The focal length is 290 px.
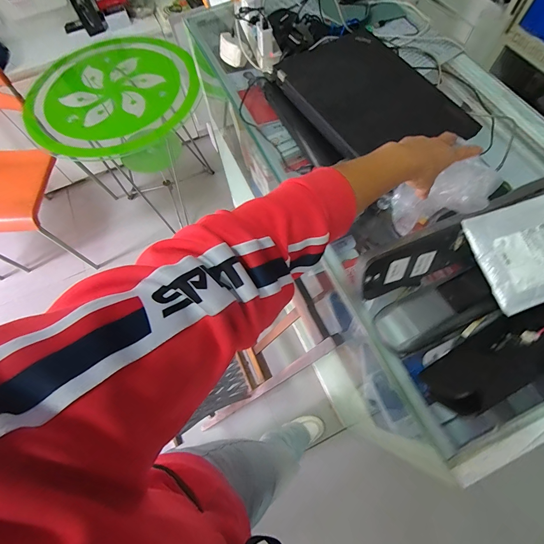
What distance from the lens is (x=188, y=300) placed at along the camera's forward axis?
0.570 ft

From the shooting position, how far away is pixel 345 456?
1187 mm

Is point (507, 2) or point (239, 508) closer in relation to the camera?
point (239, 508)

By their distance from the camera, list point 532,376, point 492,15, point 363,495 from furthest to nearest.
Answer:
point 492,15 > point 363,495 > point 532,376

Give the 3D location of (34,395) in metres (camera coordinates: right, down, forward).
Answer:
(-0.094, 0.049, 0.115)

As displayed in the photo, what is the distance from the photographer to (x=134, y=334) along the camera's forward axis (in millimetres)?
146

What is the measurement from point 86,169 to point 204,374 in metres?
1.92

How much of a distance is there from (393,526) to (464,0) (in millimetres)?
2252

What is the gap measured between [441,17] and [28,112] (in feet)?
6.13

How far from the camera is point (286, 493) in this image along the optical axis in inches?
45.17

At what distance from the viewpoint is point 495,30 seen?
1266mm

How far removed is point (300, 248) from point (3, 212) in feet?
5.24

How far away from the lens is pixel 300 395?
4.072 feet

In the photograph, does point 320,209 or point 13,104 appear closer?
point 320,209

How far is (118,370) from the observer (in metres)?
0.13

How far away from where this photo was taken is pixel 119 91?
1.12m

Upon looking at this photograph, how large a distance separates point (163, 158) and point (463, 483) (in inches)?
61.83

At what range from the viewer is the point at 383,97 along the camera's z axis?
1.807 ft

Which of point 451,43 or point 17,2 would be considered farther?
point 17,2

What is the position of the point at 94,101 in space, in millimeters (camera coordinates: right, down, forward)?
(-665, -639, 1090)

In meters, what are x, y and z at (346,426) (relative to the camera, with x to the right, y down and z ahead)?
(0.299, 0.619, 1.164)

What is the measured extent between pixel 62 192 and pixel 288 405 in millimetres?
1716

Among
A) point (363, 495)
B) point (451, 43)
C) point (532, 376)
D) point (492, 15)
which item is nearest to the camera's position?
point (532, 376)
